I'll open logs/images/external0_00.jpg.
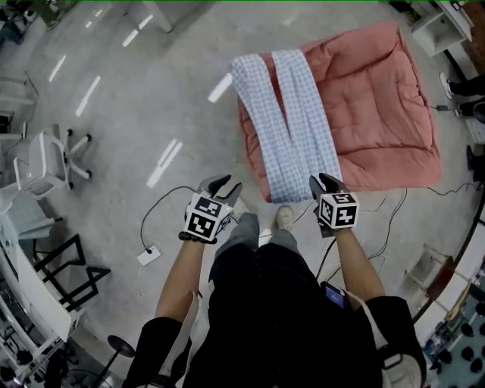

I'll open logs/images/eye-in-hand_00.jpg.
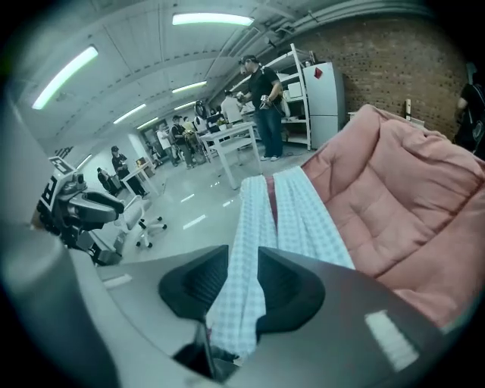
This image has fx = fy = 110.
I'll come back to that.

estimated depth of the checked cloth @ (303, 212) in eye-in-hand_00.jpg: 31 cm.
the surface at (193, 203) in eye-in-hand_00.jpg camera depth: 168 cm.
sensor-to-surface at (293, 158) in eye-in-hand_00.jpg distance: 198 cm.
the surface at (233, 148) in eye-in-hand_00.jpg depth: 143 cm.
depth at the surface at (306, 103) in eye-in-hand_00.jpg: 157 cm.
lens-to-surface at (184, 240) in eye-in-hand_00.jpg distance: 113 cm.
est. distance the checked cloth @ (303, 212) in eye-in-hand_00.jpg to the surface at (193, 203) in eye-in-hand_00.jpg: 169 cm.
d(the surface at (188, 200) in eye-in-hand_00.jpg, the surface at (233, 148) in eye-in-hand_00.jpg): 111 cm.
